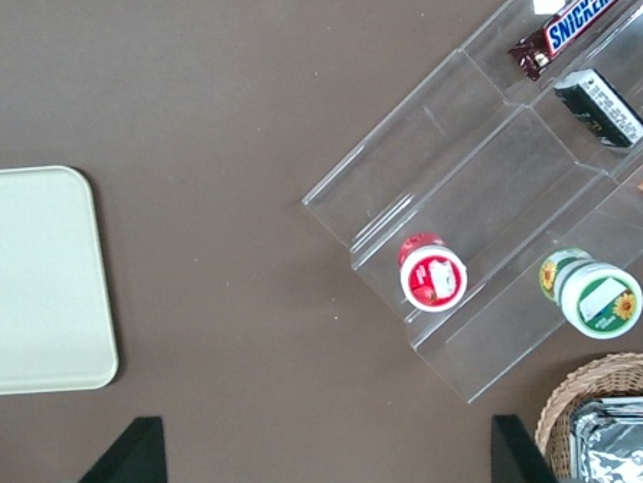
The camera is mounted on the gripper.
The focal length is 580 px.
How far away from the viewer does the point at (110,51) sit? [cm] No need to be exact. Write numbers in words. Answer: Sixty-one centimetres.
Depth of the point at (472,85) from the viewer? [cm] No need to be exact. Write numbers in words. Answer: Fifty-eight centimetres.
So how far away from us is the point at (94,3) in this picture? [cm] No need to be exact. Write numbers in words. Answer: Sixty centimetres.
Q: distance between the point at (472,85) and the point at (167,333)? [cm] No need to be exact. Write numbers in words. Answer: Forty-three centimetres.
